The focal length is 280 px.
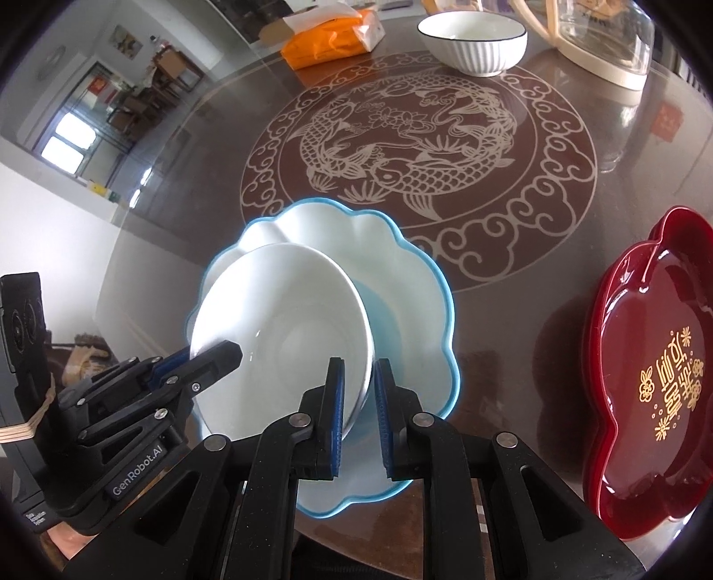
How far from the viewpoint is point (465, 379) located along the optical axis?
14.3 centimetres

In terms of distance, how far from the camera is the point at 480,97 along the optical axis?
0.621 feet

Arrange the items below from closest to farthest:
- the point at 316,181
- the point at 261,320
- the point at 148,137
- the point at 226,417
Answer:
the point at 226,417 < the point at 261,320 < the point at 316,181 < the point at 148,137

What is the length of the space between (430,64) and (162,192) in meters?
0.48

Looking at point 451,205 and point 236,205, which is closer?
point 451,205

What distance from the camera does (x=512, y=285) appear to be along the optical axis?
0.15 m

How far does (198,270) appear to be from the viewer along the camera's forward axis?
0.876 ft

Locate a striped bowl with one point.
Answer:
(472, 43)

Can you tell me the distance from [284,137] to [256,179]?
0.06 meters

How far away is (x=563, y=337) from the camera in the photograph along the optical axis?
4.91 inches

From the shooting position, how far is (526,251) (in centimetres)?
14.7

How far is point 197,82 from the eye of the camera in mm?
2645

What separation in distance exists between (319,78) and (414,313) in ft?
1.17

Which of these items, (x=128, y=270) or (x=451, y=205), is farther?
(x=128, y=270)

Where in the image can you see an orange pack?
(329, 38)

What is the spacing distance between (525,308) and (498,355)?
0.03 m

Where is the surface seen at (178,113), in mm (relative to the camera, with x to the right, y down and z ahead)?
(-2270, -2368, 2468)

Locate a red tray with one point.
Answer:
(645,348)

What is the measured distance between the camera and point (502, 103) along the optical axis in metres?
0.18

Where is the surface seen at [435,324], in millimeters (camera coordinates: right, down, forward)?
(35, 12, 112)
